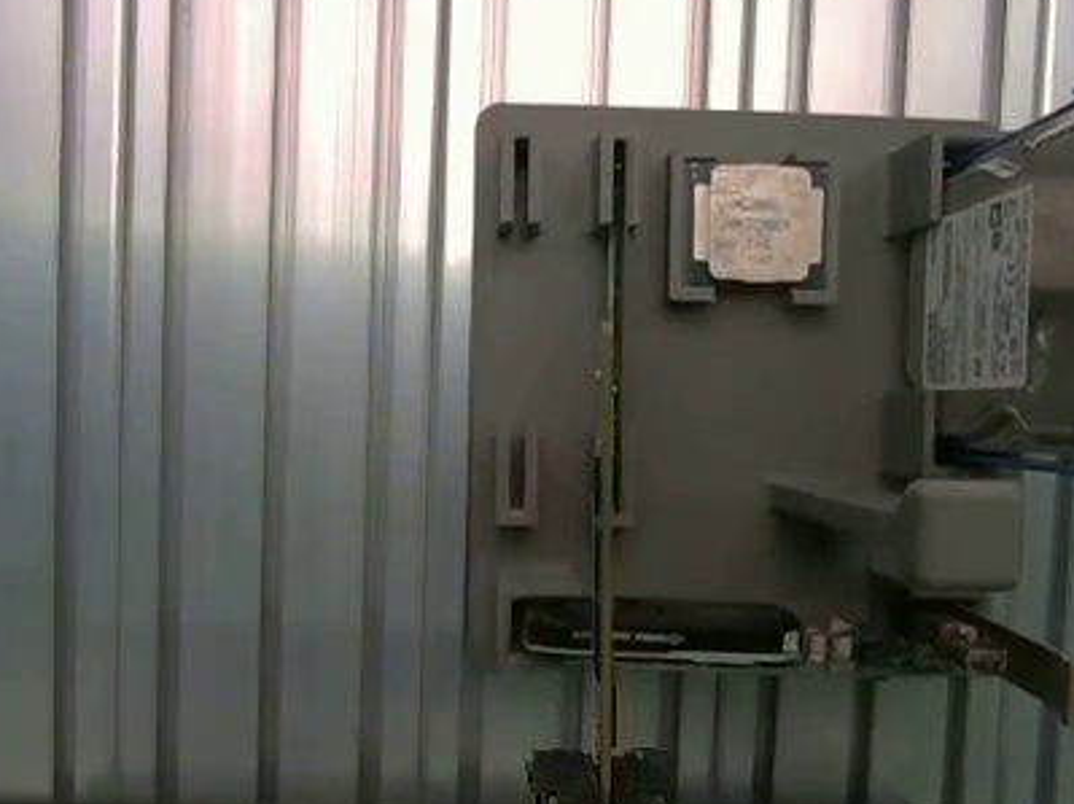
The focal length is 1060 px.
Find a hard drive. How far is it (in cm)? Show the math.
Position in the image: (1061, 345)
Edge pixels: (1064, 111), (1064, 461)
Apparent size = 461 − 111 = 350 px
Actual size ≈ 10.1 cm
Distance = focal length × actual size / apparent size = 1060 × 10.1 / 350 = 30.6 cm
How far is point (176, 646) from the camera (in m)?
0.41
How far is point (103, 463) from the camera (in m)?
0.41
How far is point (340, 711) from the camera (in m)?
0.42
